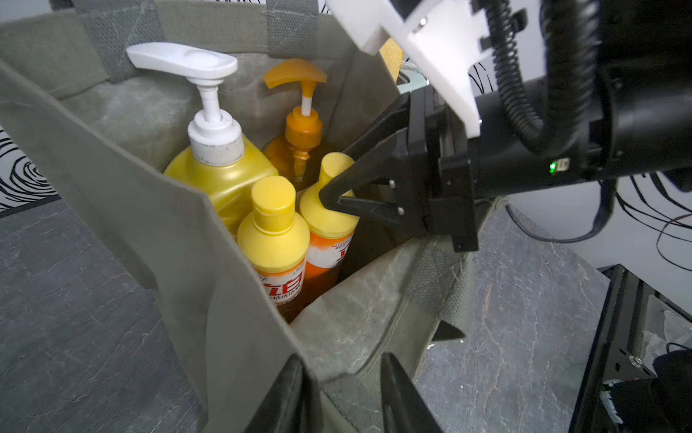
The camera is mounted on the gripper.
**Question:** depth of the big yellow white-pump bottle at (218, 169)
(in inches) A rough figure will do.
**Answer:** Its depth is about 7 in.

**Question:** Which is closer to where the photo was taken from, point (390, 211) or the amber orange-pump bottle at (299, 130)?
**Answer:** It's point (390, 211).

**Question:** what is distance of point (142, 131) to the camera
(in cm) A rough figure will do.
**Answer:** Roughly 16 cm from the viewpoint.

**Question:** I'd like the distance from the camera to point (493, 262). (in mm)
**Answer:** About 481 mm from the camera.

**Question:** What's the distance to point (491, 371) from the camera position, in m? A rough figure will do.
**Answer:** The camera is 0.36 m from point (491, 371).

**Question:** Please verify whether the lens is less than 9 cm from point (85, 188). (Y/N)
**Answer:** N.

